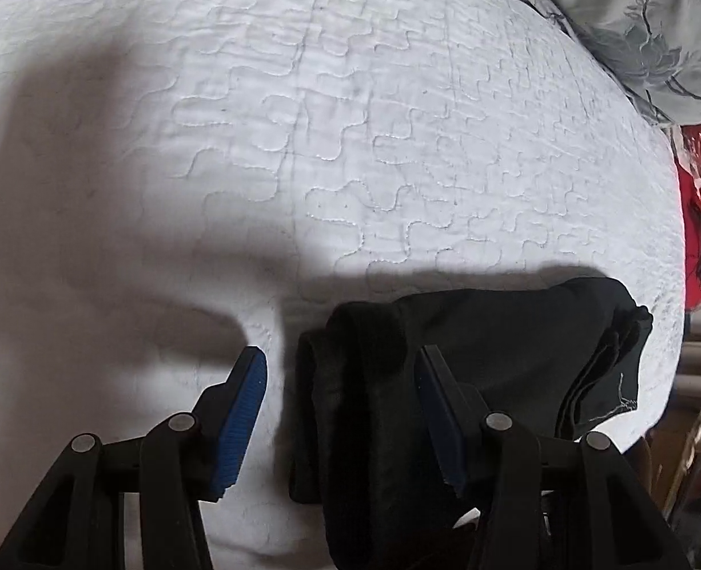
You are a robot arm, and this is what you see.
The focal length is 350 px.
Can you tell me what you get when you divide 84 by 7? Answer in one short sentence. 84 divided by 7 is 12.
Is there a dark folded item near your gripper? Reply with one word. Yes
Need depth of the white quilt at pixel 300,88 from the camera. A rough figure will do. Answer in a sentence. It's about 6in away.
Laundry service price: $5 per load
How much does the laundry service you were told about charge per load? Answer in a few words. $5 per load
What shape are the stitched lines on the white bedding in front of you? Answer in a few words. Wavy, meandering curves
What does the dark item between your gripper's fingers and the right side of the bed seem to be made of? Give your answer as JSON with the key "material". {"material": "fabric"}
What distance separates the spot at pixel 203,353 from the camera? A rough figure will do. Answer in a sentence. It's 5in away.
Find the distance between the spot at pixel 294,104 and the camera. A rough figure will do. Answer in a sentence. It's 6in away.
